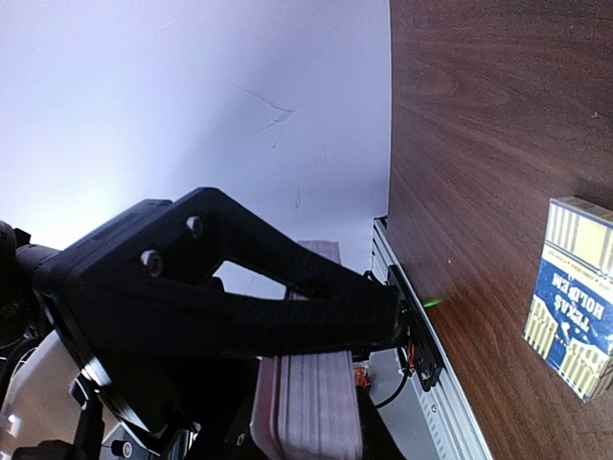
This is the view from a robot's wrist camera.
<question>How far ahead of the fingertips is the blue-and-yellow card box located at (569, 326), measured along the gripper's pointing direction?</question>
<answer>Around 34 mm forward.</answer>
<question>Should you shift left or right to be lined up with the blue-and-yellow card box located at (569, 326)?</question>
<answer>Right!</answer>
